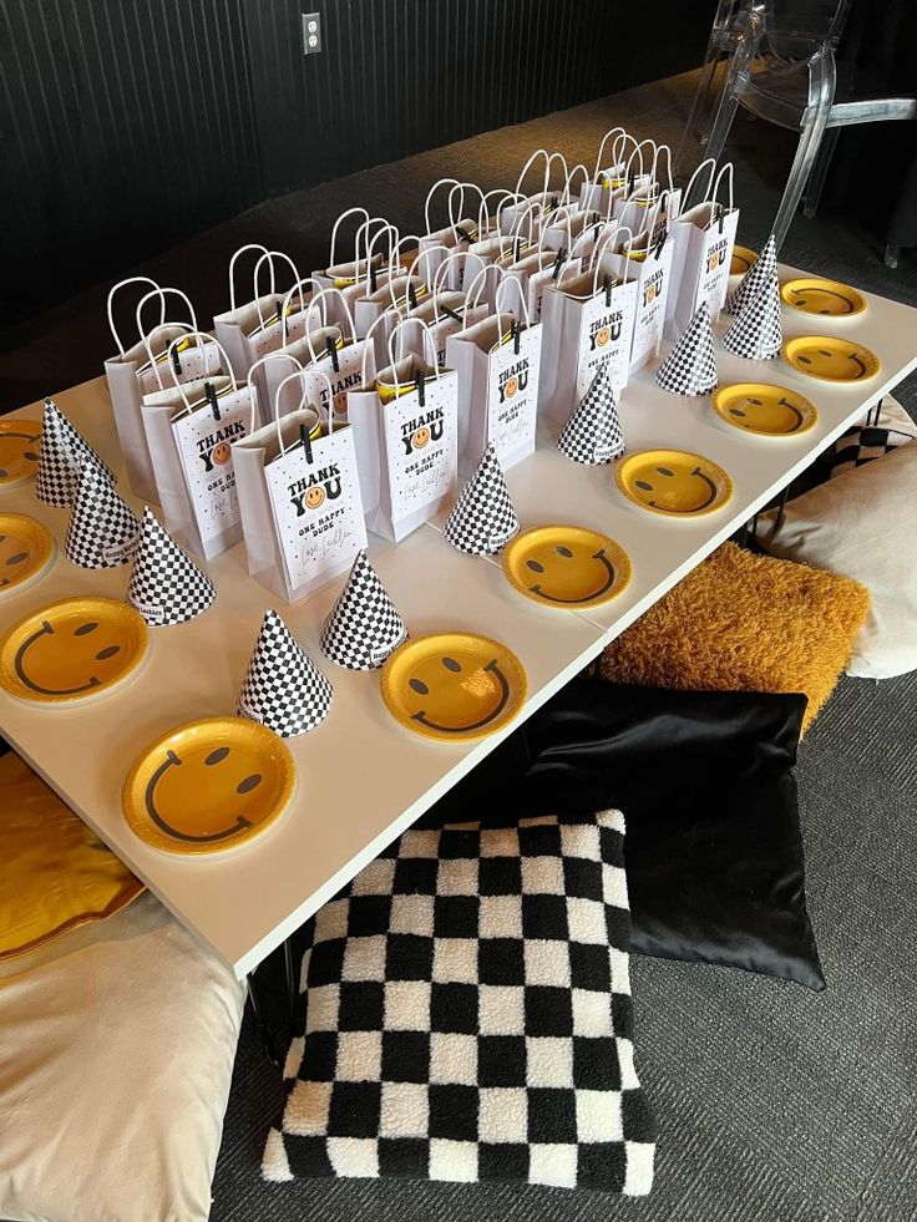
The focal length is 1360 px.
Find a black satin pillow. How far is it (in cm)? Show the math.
Position in the image: (674, 812)
Edges: (536, 715), (824, 980)
Apparent span = √((824 − 536)² + (980 − 715)²) = 391 px
Real span ≈ 53.2 cm
Distance = focal length × real span / apparent span = 1360 × 53.2 / 391 = 185.0 cm
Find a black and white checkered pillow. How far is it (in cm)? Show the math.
Position in the image: (472, 1017)
Edges: (360, 1174), (614, 811)
Apparent span = √((614 − 360)² + (1174 − 811)²) = 443 px
Real span ≈ 51.3 cm
Distance = focal length × real span / apparent span = 1360 × 51.3 / 443 = 157.5 cm
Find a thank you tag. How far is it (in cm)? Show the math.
Position in the image: (317, 507)
Edges: (314, 583), (320, 439)
Apparent span = √((320 − 314)² + (583 − 439)²) = 144 px
Real span ≈ 17.1 cm
Distance = focal length × real span / apparent span = 1360 × 17.1 / 144 = 161.5 cm
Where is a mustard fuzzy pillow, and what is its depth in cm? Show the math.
Position in the image: (745, 630)
Edges: (603, 653), (865, 615)
Apparent span = √((865 − 603)² + (653 − 615)²) = 265 px
Real span ≈ 39.3 cm
Distance = focal length × real span / apparent span = 1360 × 39.3 / 265 = 201.7 cm
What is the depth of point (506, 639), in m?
1.631
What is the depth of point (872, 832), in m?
2.104
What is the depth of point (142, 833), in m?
1.395
